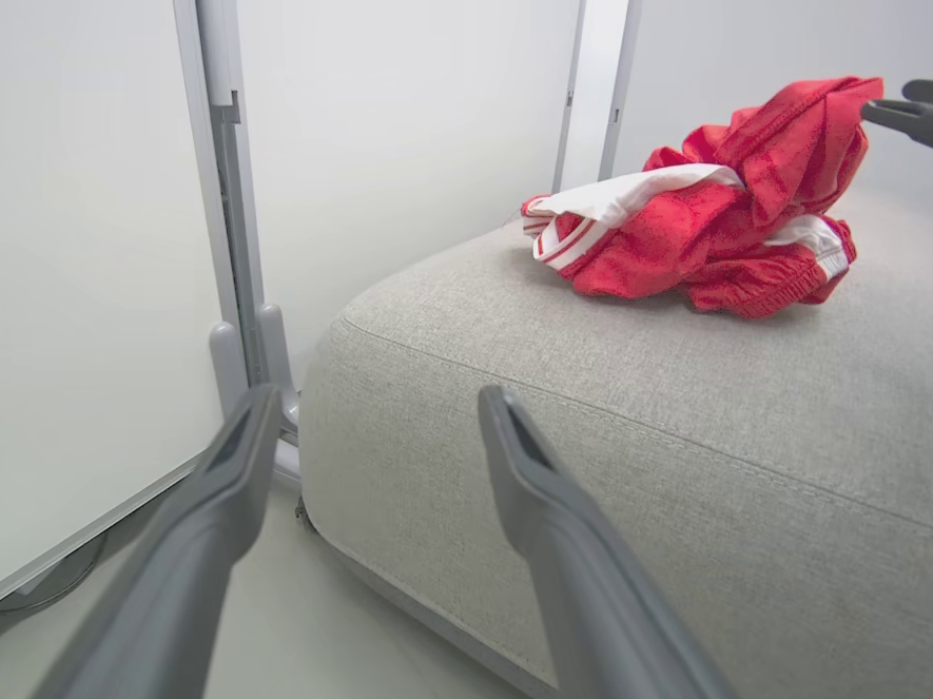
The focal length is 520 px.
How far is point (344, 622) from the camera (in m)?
0.557
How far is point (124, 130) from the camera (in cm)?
49.0
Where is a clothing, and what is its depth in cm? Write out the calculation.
Location: (707, 225)
Opposite edges: (691, 132), (771, 313)
Apparent size = √((771 - 691)² + (313 - 132)²) = 198 px
Real size ≈ 13.3 cm
Distance = focal length · real size / apparent size = 520 · 13.3 / 198 = 34.9 cm
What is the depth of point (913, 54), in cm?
83.2
